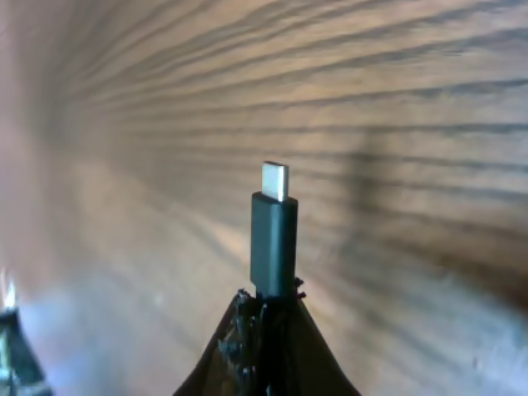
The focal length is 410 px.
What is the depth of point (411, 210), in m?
0.101
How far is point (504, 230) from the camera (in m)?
0.085
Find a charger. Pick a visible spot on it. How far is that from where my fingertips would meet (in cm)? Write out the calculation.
Where the fingertips would meet: at (277, 318), depth ≈ 9.5 cm
Charger: at (272, 252), depth ≈ 8.6 cm
Forward = object depth - fingertip depth = 8.6 - 9.5 = -0.9 cm
Right of the fingertips ≈ -0.1 cm
Down from the fingertips ≈ -1.7 cm
Distance = √(forward² + right² + down²) = √((-0.9)² + (-0.1)² + (-1.7)²) = 1.9 cm
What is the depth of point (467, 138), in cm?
8.7
